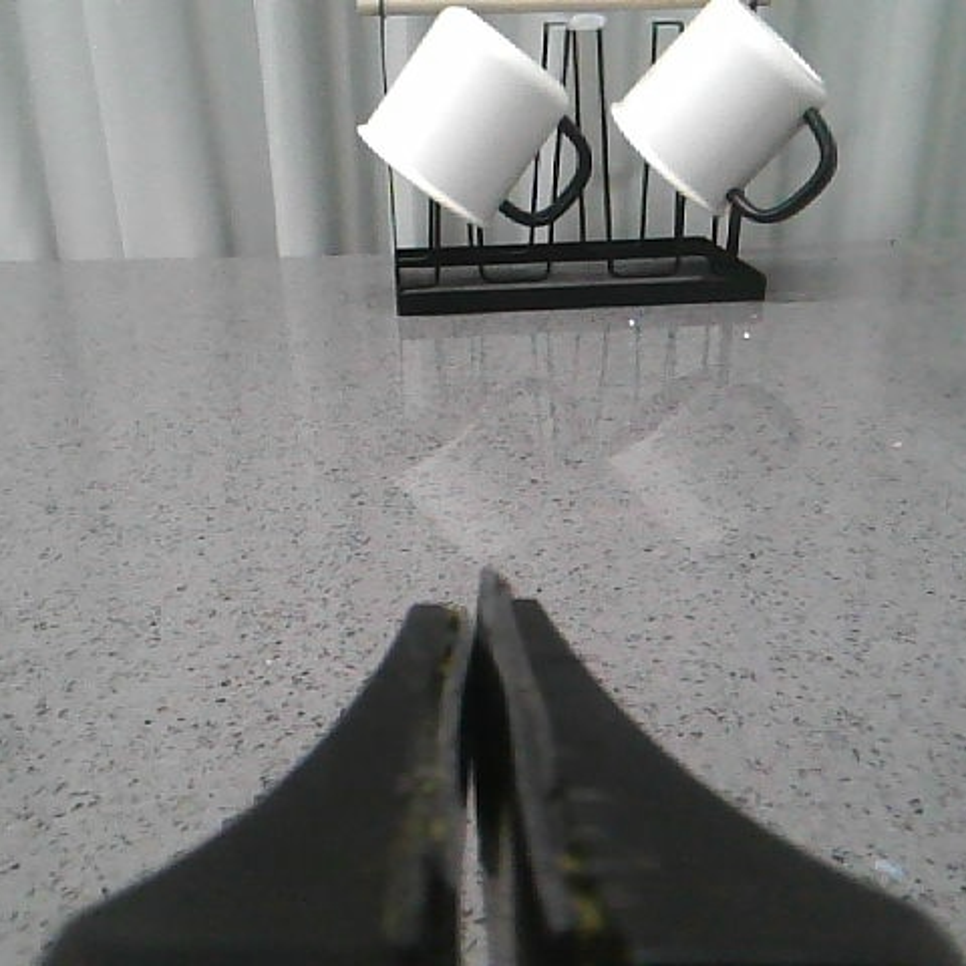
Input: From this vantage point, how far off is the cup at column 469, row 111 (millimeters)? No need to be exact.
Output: 517
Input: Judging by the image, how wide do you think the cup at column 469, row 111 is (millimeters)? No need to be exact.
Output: 85
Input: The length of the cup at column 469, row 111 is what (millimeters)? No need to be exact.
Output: 122
